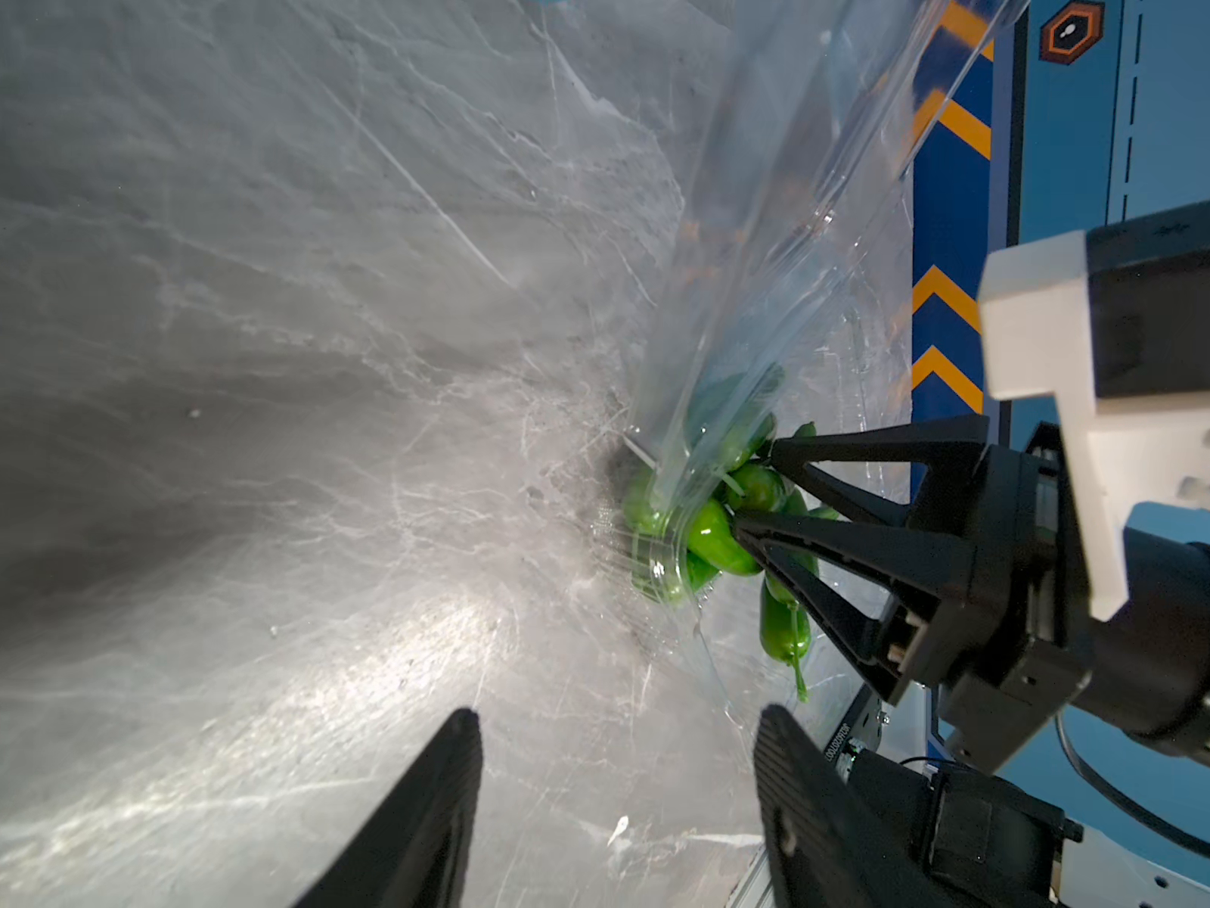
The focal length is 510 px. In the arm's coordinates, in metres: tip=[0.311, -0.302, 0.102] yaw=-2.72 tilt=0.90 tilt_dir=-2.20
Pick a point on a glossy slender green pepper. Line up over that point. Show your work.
Glossy slender green pepper: at (762, 483)
Going straight down, the gripper lands at: (415, 614)
Offset right in the picture ≈ 0.126 m
Offset up in the picture ≈ 0.028 m
Picture right, in the arm's axes = (cos(yaw), sin(yaw)) = (cos(-2.72), sin(-2.72)) = (-0.912, -0.409)
Picture up, in the arm's axes = (-sin(yaw), cos(yaw)) = (0.409, -0.912)
Move = offset right × picture right + offset up × picture up = 0.126 × (-0.912, -0.409) + 0.028 × (0.409, -0.912) = (-0.103, -0.077) m
Goal = tip + move = (0.311, -0.302) + (-0.103, -0.077) = (0.208, -0.379) m
Distance to move = √((-0.103)² + (-0.077)²) = 0.129 m
Already lined up (within 0.02 m)? 0.129 ≥ 0.02, so no
